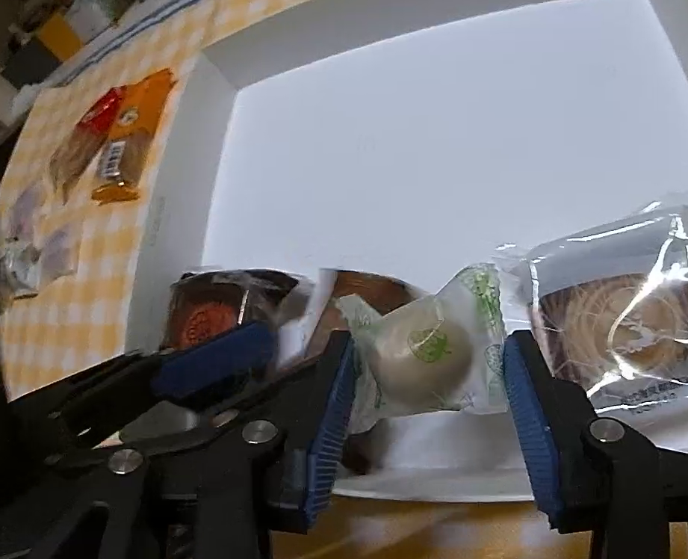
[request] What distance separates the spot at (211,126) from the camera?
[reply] 299 mm.
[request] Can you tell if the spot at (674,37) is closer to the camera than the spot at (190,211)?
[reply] Yep.
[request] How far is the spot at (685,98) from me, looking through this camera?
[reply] 166 mm.
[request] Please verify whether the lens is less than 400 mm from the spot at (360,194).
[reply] Yep.
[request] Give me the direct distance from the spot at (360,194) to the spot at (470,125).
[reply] 67 mm.
